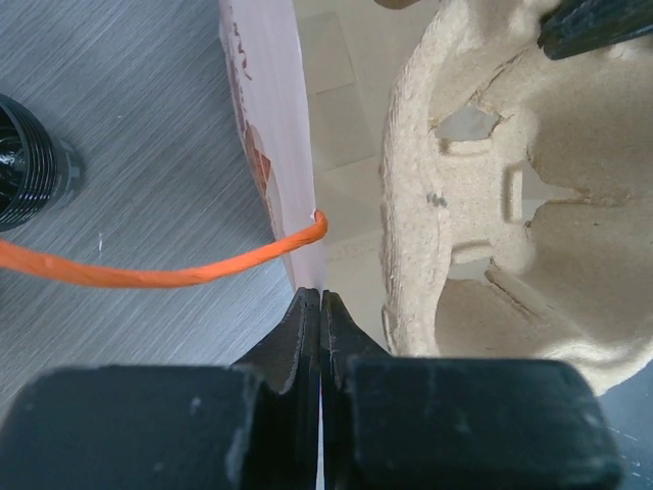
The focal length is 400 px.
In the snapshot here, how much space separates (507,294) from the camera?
0.414ft

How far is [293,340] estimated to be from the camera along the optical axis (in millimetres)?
93

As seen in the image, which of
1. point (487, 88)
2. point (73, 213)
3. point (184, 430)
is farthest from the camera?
point (73, 213)

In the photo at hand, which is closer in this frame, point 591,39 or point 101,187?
point 591,39

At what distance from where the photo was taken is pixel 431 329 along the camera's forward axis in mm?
88

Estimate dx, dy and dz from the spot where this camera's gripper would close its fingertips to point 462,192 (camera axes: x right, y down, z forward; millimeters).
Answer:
(47, -36, -20)

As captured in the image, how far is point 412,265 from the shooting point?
0.269 feet

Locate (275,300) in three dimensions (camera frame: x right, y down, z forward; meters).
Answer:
(-0.050, 0.052, 0.391)

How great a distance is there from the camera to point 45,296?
1.127ft

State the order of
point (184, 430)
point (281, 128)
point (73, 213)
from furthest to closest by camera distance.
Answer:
point (73, 213), point (281, 128), point (184, 430)

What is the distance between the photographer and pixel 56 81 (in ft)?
1.072

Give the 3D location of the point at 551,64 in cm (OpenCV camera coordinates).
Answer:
(6.2, -5.0, 10.9)

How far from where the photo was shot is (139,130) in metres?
0.345

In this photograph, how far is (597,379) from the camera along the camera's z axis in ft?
0.352

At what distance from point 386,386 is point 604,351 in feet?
0.344

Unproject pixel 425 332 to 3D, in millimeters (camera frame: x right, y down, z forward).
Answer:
(21, 19, 87)

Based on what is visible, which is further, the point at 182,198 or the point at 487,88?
the point at 182,198

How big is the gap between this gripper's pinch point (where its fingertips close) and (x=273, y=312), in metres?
0.251

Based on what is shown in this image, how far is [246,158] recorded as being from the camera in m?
0.368

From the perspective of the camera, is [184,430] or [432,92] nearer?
[184,430]

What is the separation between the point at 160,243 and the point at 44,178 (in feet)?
0.415

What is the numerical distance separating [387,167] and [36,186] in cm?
24.1

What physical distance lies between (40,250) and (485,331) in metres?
0.366

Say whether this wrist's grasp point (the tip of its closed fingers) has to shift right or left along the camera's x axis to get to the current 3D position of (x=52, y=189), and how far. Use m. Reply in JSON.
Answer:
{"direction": "left", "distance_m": 0.175}

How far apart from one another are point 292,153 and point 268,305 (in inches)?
10.76

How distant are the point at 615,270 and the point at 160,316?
0.351m

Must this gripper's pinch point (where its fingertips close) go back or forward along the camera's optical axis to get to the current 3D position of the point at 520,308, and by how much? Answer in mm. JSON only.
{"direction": "back", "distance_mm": 29}
